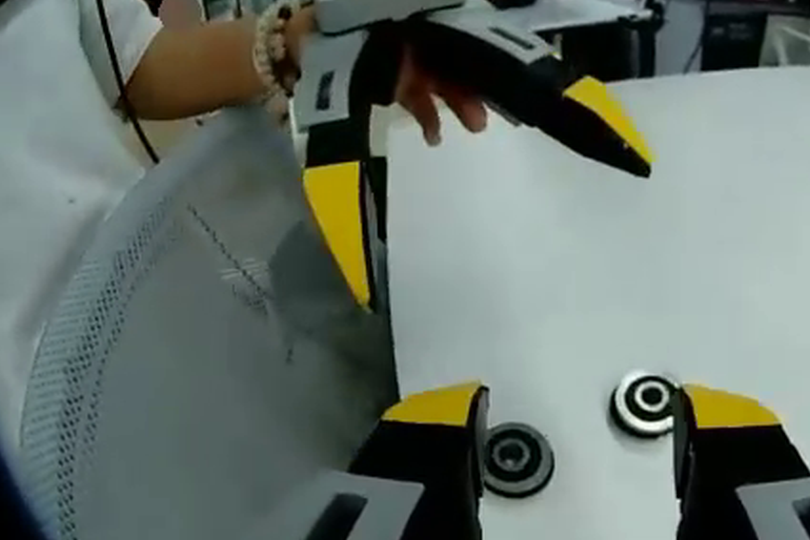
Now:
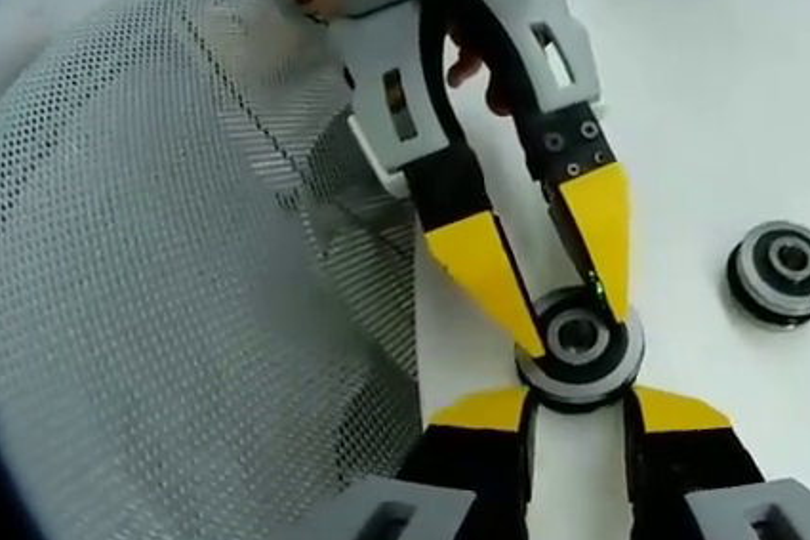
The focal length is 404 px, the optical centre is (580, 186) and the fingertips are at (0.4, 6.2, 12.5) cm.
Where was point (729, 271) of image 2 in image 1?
[611, 405]
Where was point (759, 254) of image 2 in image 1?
[629, 396]
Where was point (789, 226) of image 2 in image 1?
[653, 373]
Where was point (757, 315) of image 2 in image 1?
[633, 433]
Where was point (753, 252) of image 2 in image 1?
[625, 394]
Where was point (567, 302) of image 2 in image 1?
[505, 433]
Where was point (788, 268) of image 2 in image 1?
[648, 403]
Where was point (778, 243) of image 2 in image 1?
[642, 387]
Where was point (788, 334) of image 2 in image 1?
[656, 443]
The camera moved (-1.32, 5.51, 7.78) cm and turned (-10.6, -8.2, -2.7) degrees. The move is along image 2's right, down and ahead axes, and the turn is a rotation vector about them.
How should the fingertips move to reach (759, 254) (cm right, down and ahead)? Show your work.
Match in image 1: (629, 396)
Lens distortion: too large to triangulate
Depth by eye ~ 13.9 cm
Right of the camera ~ 6.7 cm
Down from the camera ~ 2.5 cm
Offset = (right, down, depth) - fingertips = (6.7, 2.5, 13.9) - (0.4, 6.2, 12.5) = (6.3, -3.7, 1.4) cm
If I closed now, would that point be between the fingertips? no
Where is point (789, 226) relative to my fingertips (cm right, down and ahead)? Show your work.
Match in image 1: (653, 373)
Lens distortion: too large to triangulate
Depth by eye ~ 14.7 cm
Right of the camera ~ 8.4 cm
Down from the camera ~ 1.6 cm
Offset = (right, down, depth) - fingertips = (8.4, 1.6, 14.7) - (0.4, 6.2, 12.5) = (8.0, -4.6, 2.2) cm
If I closed now, would that point be between the fingertips? no
